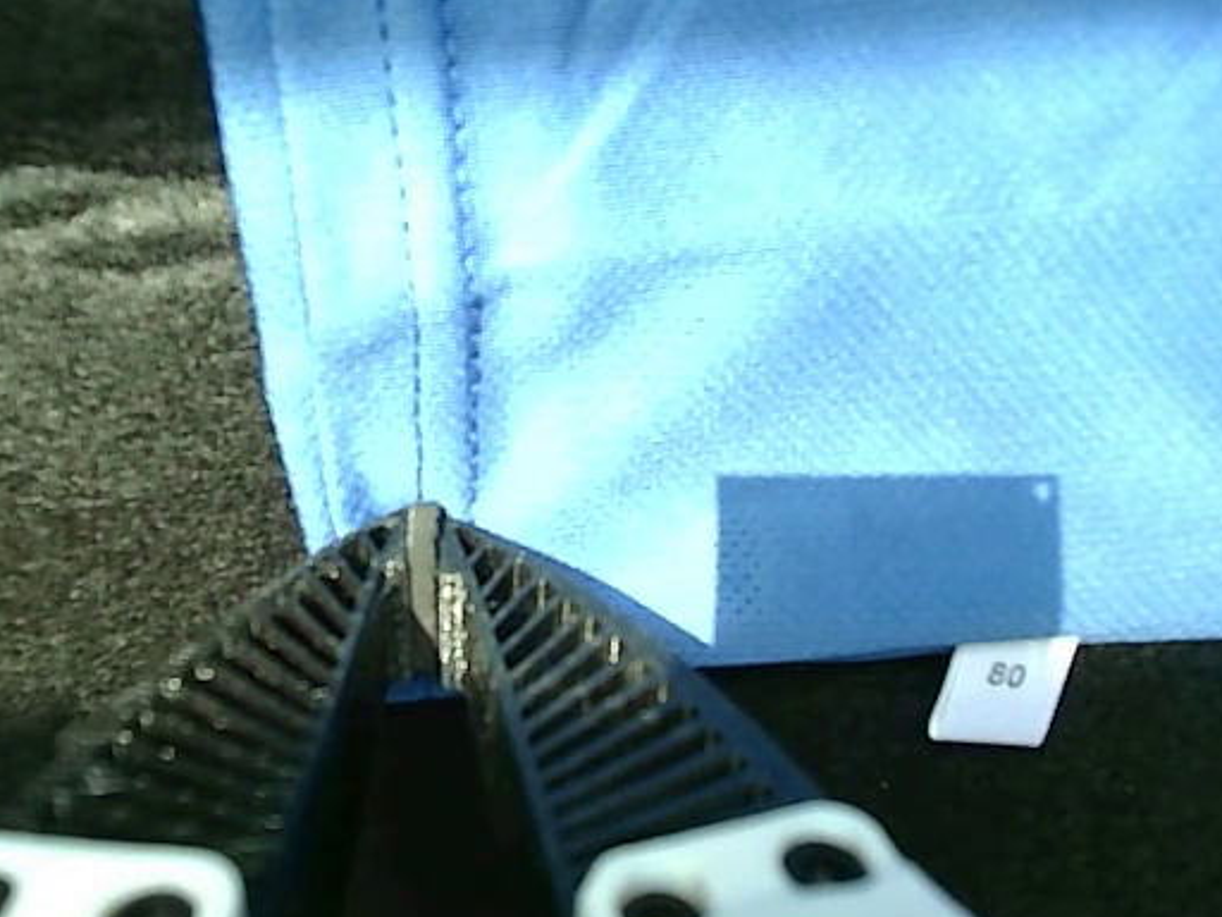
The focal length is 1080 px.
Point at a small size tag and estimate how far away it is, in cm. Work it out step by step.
Location: (1003, 693)
Edges: (941, 685), (1060, 693)
Size in the image = sqrt((1060 - 941)^2 + (693 - 685)^2) = 119 px
Actual size ≈ 1.6 cm
Depth = focal length * actual size / size in the image = 1080 * 1.6 / 119 = 14.5 cm
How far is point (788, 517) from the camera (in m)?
0.133
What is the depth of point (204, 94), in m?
0.125
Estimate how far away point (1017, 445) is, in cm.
13.1
